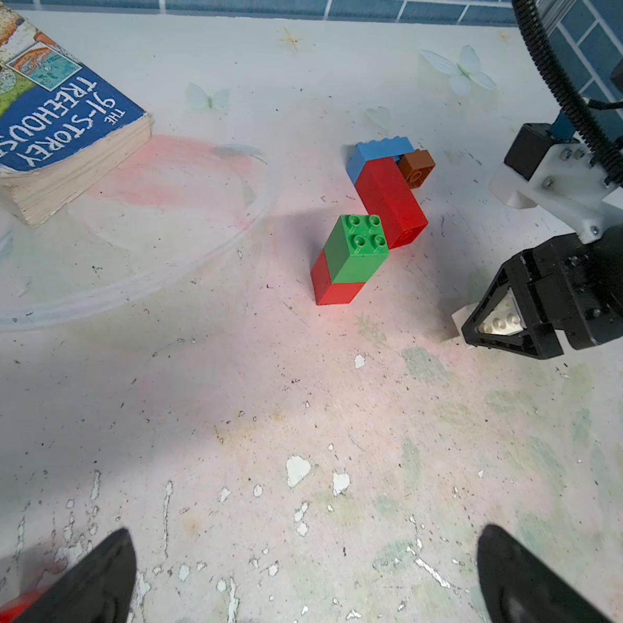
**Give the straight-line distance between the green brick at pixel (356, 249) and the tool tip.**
Approximately 7.3 inches.

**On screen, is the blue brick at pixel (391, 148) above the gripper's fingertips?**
Yes.

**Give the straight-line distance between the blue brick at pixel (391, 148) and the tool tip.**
Approximately 14.0 inches.

